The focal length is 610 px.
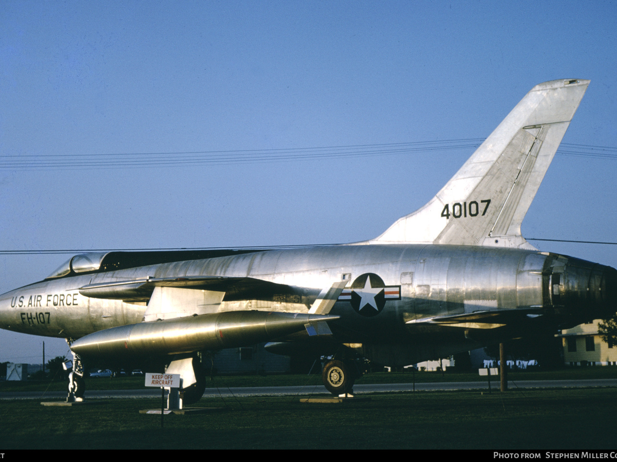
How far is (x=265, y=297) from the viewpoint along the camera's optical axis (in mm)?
14735

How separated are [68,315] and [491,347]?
129 ft

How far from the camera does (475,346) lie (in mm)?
13719

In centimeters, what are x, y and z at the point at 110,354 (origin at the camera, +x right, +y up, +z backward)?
(-472, -297, -1446)

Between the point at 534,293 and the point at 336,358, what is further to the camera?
the point at 336,358

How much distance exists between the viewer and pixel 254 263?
15706 mm

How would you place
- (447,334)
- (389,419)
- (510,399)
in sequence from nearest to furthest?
(389,419) < (447,334) < (510,399)

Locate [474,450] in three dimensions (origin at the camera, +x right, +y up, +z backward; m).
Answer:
(1.98, -2.62, -7.30)

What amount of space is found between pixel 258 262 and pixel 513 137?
6859mm

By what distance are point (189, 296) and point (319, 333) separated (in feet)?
13.7

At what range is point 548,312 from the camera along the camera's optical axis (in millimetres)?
12117

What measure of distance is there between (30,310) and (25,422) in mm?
7241

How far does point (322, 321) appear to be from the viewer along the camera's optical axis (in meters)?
12.1

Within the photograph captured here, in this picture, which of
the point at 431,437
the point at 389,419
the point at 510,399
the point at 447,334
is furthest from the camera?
the point at 510,399

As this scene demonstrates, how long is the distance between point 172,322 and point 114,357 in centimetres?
188

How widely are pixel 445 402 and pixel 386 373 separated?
39122mm

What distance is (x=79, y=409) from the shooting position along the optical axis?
15523mm

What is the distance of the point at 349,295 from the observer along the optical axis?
14033mm

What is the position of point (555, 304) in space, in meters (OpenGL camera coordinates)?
(4.84, -1.44, -12.03)

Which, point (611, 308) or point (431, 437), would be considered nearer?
point (431, 437)

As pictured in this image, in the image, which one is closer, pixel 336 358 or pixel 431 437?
pixel 431 437

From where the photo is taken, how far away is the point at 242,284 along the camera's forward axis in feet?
46.7

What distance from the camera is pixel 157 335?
13797mm
